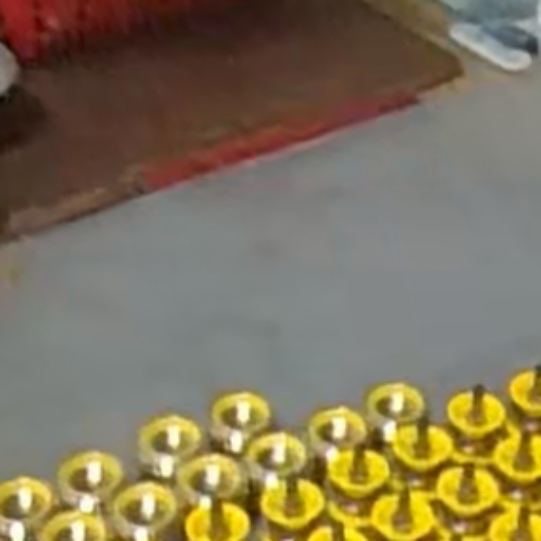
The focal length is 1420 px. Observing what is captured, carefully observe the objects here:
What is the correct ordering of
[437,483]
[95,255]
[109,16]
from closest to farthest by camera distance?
1. [437,483]
2. [95,255]
3. [109,16]

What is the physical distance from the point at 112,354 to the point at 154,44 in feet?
0.875

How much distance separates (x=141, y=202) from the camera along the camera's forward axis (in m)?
0.827

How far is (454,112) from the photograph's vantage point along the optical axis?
0.914 meters

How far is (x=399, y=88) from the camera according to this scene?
0.966 m

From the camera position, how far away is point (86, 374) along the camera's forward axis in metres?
0.746

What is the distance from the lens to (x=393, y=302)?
75.1 centimetres

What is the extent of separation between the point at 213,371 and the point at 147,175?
6.12 inches

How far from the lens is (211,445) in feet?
2.059

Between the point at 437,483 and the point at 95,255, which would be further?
the point at 95,255

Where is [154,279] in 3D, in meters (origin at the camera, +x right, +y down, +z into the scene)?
(-0.063, 0.005, 0.780)

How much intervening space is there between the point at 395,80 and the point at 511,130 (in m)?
0.102

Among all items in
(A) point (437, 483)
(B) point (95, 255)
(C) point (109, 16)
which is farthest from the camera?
(C) point (109, 16)

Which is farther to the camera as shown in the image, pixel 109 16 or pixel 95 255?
pixel 109 16

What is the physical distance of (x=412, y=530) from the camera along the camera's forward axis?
21.83 inches

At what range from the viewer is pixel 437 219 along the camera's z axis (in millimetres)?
788

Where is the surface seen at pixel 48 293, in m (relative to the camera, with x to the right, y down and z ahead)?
(-0.119, 0.013, 0.770)

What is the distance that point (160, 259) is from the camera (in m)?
0.789

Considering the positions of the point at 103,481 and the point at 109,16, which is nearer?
the point at 103,481

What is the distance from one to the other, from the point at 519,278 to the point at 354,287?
88 millimetres

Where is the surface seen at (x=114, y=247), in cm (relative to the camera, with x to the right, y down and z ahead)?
(-8.6, -1.2, 80.1)

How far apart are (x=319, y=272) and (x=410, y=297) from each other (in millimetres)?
53

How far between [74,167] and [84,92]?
0.308 ft
